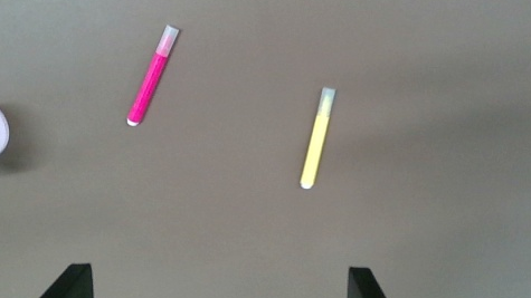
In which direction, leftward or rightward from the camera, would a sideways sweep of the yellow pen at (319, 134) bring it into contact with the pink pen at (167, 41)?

Leftward.

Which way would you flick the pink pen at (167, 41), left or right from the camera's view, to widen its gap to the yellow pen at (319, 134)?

Left.

